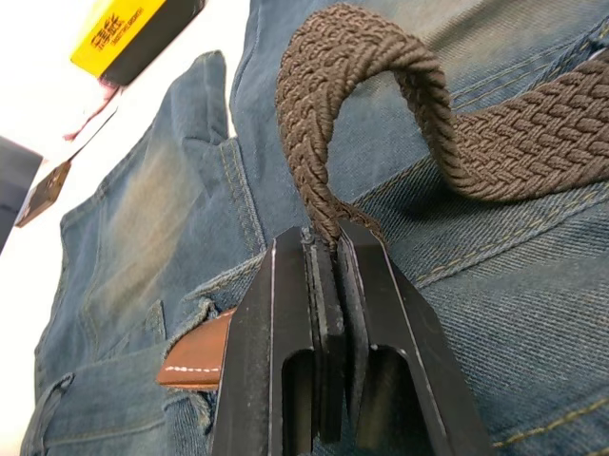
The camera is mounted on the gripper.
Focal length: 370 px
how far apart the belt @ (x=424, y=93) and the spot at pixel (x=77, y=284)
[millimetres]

The vector from the belt @ (x=424, y=93) to the spot at pixel (x=77, y=284) has a length of 379 mm.

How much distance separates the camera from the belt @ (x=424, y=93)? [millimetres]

The estimated depth of the belt @ (x=424, y=93) from the camera is 91 mm.

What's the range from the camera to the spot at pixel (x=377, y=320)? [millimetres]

The distance from the camera to the spot at pixel (x=377, y=320) is 61 mm.

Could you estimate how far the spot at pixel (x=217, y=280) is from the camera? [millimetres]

From the viewpoint of this photo, the spot at pixel (x=217, y=280) is 188 mm away.

